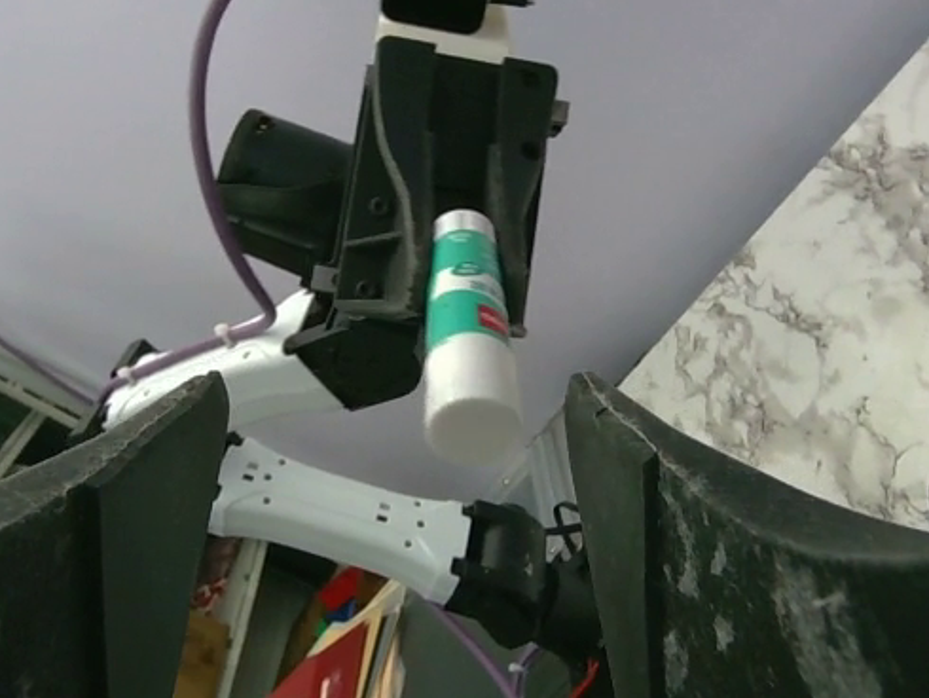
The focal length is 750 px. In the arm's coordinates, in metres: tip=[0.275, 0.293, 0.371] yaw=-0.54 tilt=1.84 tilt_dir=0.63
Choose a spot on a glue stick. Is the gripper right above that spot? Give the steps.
Glue stick: pixel (474, 408)
Going straight down, the gripper lands at: (452, 422)
Gap right in the image ≈ 0.008 m
Gap up in the image ≈ -0.006 m
Image right, in the arm's axes = (cos(yaw), sin(yaw)) = (cos(-0.54), sin(-0.54)) = (0.858, -0.514)
Image up, in the arm's axes = (-sin(yaw), cos(yaw)) = (0.514, 0.858)
Move = gap right × image right + gap up × image up = 0.008 × (0.858, -0.514) + (-0.006) × (0.514, 0.858) = (0.004, -0.009) m
Goal = tip + move = (0.275, 0.293) + (0.004, -0.009) = (0.279, 0.284) m
Distance to move = √(0.004² + (-0.009)²) = 0.010 m
Lined up (within 0.02 m)? 0.010 < 0.02, so yes
